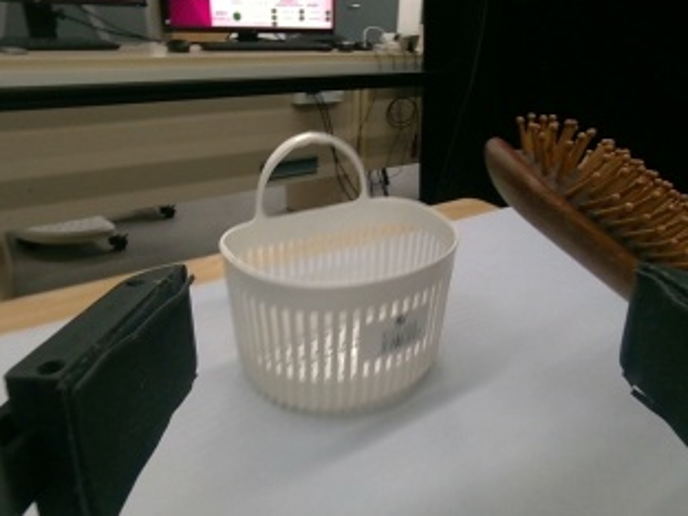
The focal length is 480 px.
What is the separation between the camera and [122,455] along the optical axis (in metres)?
0.070

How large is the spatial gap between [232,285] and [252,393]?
84 millimetres

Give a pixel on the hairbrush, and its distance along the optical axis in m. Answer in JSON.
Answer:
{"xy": [603, 212], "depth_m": 0.176}

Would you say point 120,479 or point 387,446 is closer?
point 120,479

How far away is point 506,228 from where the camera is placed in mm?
592

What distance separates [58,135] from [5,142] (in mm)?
115

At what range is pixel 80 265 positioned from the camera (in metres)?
1.766

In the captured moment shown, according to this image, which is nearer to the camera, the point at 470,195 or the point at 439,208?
the point at 439,208

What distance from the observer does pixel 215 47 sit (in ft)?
5.045

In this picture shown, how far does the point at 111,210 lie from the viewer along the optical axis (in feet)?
4.593

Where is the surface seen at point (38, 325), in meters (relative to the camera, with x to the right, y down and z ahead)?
(-0.263, 0.058, 0.417)

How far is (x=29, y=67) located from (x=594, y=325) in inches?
50.60

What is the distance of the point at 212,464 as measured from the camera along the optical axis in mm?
275

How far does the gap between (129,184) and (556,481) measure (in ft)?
4.560

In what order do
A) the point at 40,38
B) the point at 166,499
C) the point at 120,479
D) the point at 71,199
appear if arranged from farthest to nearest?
the point at 40,38 > the point at 71,199 > the point at 166,499 > the point at 120,479

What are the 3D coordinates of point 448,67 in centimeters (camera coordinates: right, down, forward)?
(31.6, -57.4, 142.6)

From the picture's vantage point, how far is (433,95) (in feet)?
4.804

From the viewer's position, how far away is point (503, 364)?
0.356m
